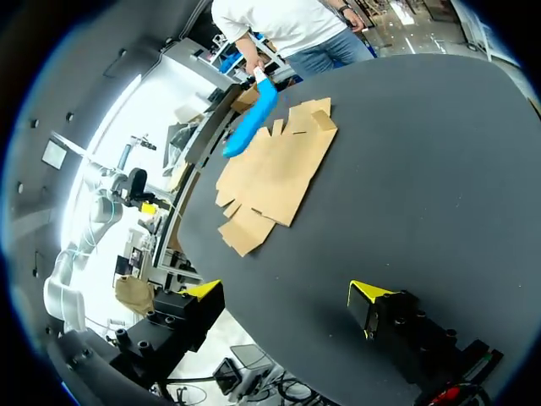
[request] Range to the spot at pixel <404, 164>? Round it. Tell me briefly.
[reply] Close to 7 inches.
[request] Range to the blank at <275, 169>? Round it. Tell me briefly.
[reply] Close to 14 inches.
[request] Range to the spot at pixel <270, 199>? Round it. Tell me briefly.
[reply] Close to 13 inches.
